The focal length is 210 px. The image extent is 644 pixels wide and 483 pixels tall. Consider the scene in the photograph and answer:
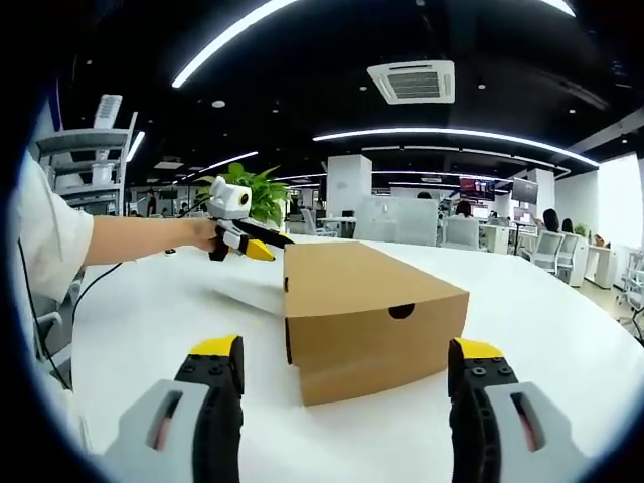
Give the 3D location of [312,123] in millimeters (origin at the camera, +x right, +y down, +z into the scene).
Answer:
(-482, -2248, 3421)

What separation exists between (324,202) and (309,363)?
5408 millimetres

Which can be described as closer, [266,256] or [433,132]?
[266,256]

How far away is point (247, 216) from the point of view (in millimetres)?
400

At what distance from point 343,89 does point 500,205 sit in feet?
17.181

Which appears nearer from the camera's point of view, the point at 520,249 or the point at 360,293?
the point at 360,293

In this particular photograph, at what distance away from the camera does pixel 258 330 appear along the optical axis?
26.0 centimetres

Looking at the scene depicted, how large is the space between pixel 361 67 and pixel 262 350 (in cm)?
276.7

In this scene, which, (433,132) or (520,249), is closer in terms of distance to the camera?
(520,249)

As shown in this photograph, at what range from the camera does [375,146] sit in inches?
189.92

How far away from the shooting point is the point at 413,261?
673 mm

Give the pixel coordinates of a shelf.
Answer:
[88, 166]

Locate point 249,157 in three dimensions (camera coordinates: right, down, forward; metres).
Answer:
(-2.338, -2.296, 4.844)

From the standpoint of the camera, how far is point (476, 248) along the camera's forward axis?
213.2cm

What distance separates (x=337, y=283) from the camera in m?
0.189

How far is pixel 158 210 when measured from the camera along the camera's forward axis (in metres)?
4.148

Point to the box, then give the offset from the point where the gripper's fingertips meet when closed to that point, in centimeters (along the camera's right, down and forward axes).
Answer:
[354, 302], offset (0.0, -1.4, 2.1)

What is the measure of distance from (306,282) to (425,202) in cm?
103.4

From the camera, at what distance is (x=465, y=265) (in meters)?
0.616

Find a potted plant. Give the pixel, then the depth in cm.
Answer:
(264, 201), 73.9 cm
